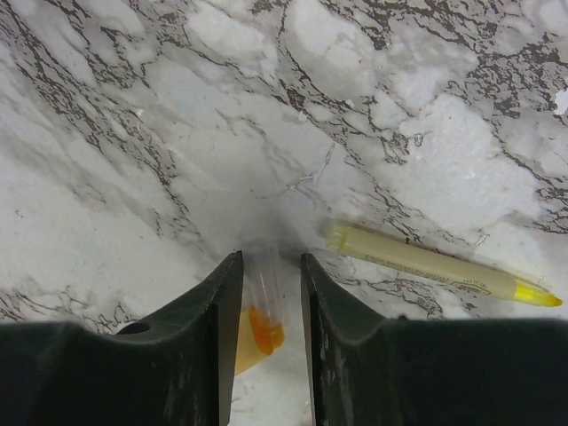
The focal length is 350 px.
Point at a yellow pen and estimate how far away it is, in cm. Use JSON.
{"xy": [351, 241], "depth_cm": 13.6}
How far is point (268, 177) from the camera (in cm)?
13.7
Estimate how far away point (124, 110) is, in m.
0.129
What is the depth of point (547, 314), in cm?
15.8
